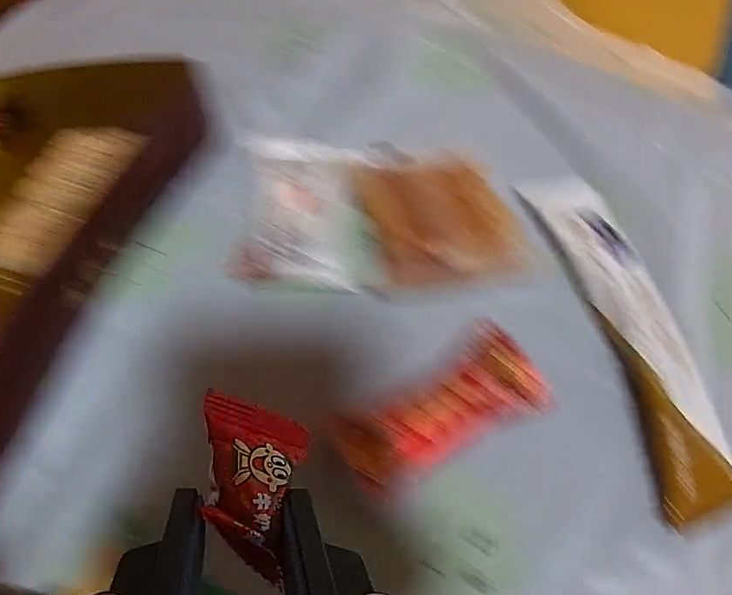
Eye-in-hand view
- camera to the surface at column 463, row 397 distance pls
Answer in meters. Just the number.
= 0.196
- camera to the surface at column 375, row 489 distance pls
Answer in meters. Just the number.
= 0.188
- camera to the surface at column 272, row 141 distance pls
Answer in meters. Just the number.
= 0.275
